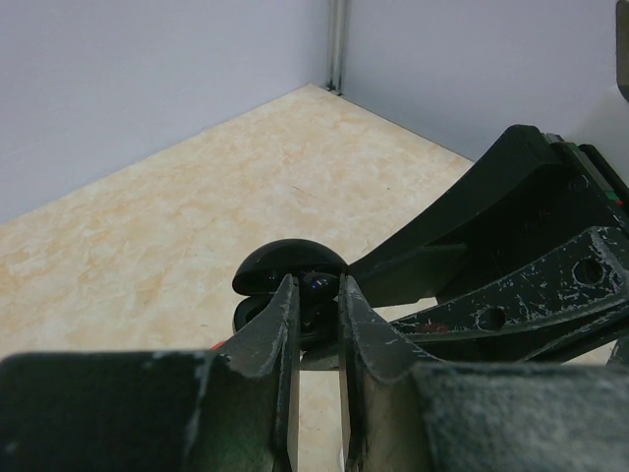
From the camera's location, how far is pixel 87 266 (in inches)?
19.56

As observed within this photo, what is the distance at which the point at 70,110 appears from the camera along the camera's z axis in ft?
1.762

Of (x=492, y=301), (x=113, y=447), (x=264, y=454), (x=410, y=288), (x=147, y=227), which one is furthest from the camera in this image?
(x=147, y=227)

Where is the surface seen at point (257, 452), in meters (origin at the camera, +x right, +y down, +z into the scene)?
(-0.009, 0.032, 0.056)

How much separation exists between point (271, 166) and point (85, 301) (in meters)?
0.341

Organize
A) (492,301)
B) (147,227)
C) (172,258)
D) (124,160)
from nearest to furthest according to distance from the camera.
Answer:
(492,301)
(172,258)
(147,227)
(124,160)

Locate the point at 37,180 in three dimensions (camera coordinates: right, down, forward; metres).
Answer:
(-0.410, -0.082, 0.553)

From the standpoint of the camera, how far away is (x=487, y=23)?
2.012ft

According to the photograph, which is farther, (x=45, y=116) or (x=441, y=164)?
(x=441, y=164)

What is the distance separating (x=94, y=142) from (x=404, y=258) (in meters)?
0.593

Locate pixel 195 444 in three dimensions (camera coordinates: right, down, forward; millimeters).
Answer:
(-10, 17, 31)

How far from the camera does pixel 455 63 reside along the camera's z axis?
2.246 feet

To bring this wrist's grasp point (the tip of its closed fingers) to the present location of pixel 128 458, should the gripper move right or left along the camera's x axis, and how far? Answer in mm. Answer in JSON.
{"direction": "left", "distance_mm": 16}

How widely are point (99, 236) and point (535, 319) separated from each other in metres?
0.560

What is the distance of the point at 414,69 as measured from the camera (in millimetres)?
748

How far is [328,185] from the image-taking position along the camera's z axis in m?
0.624

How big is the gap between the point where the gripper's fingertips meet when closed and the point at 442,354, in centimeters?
5.1

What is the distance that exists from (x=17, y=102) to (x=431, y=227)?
1.876 feet

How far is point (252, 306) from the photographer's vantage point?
15.1 centimetres

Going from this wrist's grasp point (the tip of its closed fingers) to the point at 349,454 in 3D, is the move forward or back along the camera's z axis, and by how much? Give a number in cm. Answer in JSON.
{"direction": "back", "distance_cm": 6.8}

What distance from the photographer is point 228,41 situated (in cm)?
65.9

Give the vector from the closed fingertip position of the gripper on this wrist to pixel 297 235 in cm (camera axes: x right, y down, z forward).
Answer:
(-3.3, -2.1, 39.8)

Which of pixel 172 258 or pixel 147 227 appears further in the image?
pixel 147 227

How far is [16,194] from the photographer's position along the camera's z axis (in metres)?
0.541

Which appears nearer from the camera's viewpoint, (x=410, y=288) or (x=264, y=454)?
(x=264, y=454)

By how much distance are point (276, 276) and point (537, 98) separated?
64.6 centimetres

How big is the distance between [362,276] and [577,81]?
0.601m
